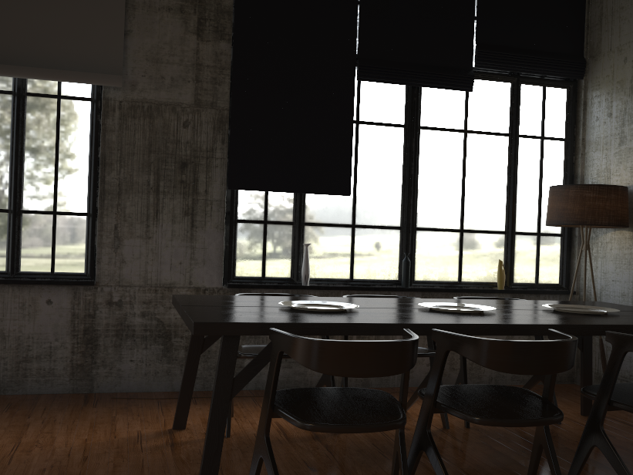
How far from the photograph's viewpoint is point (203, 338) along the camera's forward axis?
4999 millimetres

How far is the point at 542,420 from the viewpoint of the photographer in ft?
11.6

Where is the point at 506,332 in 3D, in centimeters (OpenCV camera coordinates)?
(111, 55, 400)

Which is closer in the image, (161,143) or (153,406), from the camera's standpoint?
(153,406)

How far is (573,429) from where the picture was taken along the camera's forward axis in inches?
218

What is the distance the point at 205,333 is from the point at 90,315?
9.57ft

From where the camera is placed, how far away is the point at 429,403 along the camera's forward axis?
12.2ft

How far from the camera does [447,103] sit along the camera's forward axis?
7.09 meters

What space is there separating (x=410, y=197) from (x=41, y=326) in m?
3.71

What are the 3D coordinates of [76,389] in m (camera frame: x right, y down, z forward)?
(-2.13, 1.35, 6.03)

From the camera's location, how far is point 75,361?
19.8 ft

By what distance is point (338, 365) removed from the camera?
3.16 m

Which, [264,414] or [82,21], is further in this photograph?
[82,21]

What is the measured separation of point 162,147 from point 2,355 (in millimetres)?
2283

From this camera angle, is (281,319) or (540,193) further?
(540,193)

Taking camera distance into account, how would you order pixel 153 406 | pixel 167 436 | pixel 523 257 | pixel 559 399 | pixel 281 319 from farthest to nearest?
pixel 523 257, pixel 559 399, pixel 153 406, pixel 167 436, pixel 281 319

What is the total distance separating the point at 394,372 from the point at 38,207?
13.4 ft

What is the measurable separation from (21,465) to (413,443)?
238 centimetres

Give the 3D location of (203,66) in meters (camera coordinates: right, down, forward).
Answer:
(-1.05, -1.58, 6.31)

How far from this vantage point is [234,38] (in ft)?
21.0

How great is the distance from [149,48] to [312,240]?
7.70 ft

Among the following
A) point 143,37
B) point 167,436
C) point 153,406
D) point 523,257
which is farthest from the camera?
point 523,257

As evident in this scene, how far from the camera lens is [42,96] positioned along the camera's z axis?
6020mm
